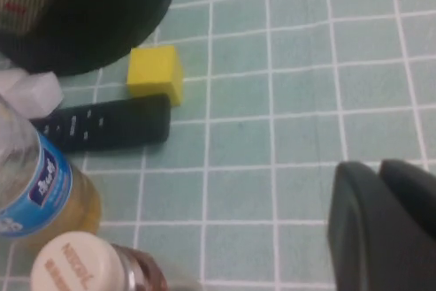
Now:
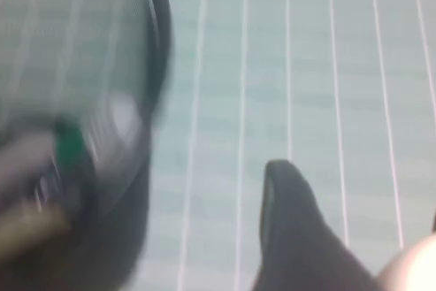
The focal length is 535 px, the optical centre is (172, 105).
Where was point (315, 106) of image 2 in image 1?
out of view
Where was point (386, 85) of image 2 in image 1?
out of view
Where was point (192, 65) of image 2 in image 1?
out of view
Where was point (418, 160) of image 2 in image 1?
out of view
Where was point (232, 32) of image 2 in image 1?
out of view
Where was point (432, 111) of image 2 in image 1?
out of view
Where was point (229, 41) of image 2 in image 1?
out of view
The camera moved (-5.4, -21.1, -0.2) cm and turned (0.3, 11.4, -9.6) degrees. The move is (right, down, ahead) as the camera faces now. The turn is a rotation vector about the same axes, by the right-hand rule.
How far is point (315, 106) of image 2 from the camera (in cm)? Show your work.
In image 1: out of view, so can't triangulate
Depth by eye ≈ 56.0 cm
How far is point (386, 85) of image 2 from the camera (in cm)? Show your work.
In image 1: out of view, so can't triangulate
Depth by eye ≈ 56.9 cm
